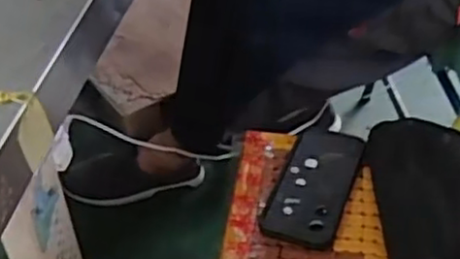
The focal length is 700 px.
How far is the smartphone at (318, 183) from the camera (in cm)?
77.5
